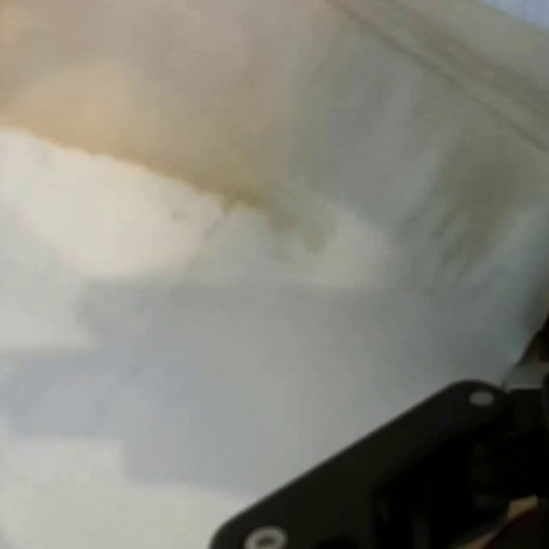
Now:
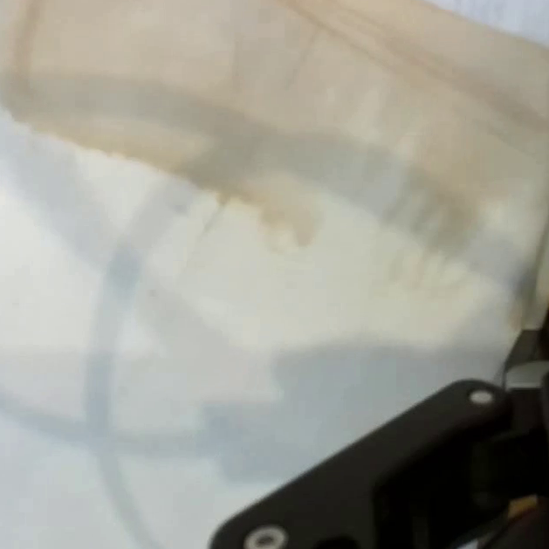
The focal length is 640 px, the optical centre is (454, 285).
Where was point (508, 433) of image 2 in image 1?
on the gripper
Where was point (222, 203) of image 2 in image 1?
moved
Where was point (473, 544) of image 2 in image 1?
on the gripper
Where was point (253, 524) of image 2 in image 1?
on the gripper
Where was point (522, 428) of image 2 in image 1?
on the gripper
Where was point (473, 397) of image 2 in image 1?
on the gripper
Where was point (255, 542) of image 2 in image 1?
on the gripper
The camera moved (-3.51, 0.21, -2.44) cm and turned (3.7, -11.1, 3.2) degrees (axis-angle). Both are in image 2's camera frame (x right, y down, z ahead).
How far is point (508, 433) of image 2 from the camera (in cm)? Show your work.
Match in image 1: it moves with the camera, so can't triangulate
Estimated depth ≈ 12.0 cm
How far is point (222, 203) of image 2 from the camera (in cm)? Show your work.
Match in image 1: it moved, so can't triangulate
Estimated depth ≈ 13.9 cm
